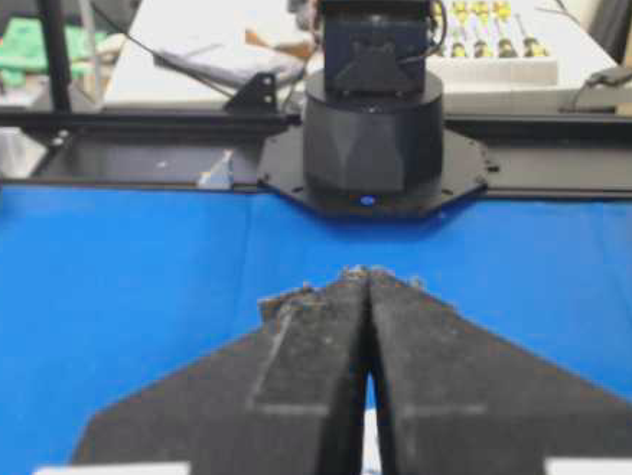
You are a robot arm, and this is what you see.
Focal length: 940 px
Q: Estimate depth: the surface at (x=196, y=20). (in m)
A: 1.254
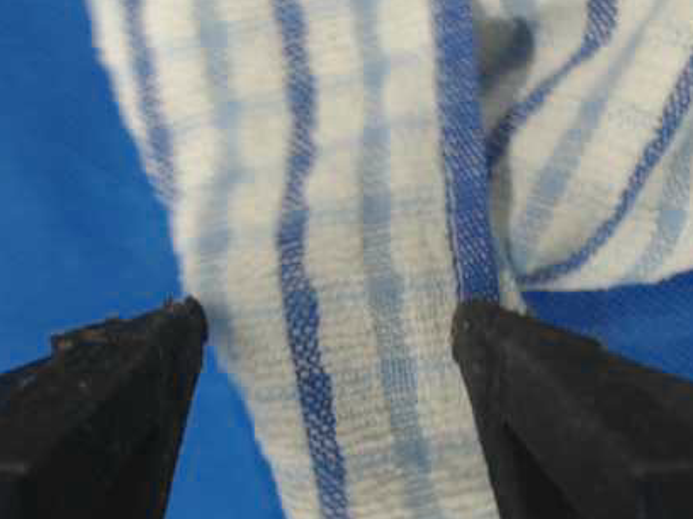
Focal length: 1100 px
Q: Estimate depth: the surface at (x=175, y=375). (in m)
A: 0.139
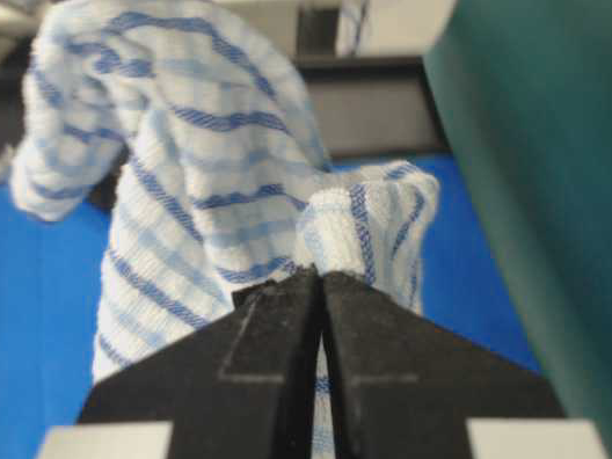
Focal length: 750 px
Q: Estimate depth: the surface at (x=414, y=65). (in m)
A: 0.887
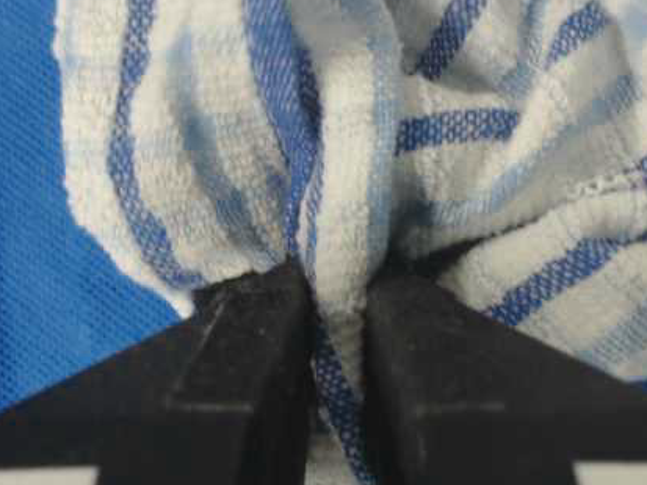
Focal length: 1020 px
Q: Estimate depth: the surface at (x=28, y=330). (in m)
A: 0.174
